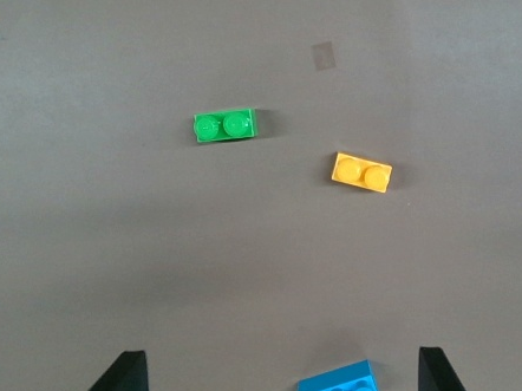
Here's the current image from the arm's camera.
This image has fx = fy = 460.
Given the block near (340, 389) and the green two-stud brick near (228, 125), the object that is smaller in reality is the green two-stud brick.
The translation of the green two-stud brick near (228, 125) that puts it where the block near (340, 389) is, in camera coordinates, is 122 mm to the right, 303 mm down and 50 mm forward.
